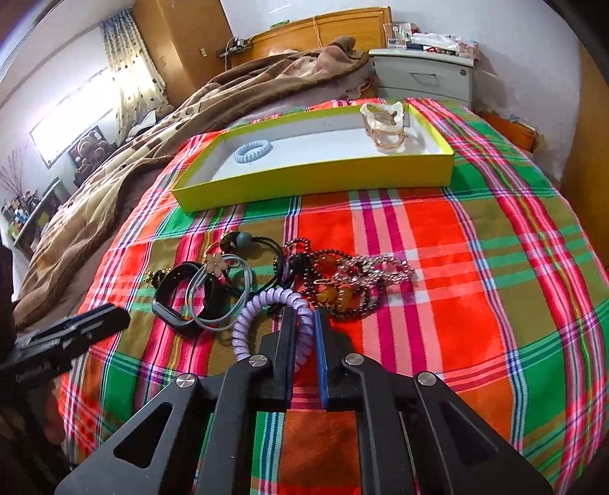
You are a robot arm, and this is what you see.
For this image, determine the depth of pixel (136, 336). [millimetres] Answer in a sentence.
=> The range from the camera to pixel (136, 336) is 151 millimetres.
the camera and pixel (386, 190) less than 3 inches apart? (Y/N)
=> N
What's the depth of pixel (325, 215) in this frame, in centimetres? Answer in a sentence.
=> In camera coordinates, pixel (325, 215) has a depth of 18.1 centimetres.
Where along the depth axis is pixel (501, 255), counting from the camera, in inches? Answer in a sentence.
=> From the viewpoint of this photo, pixel (501, 255) is 4.8 inches away.
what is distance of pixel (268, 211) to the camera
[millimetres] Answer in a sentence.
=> The camera sees pixel (268, 211) at a depth of 205 millimetres.
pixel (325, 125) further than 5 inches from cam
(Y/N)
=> Y
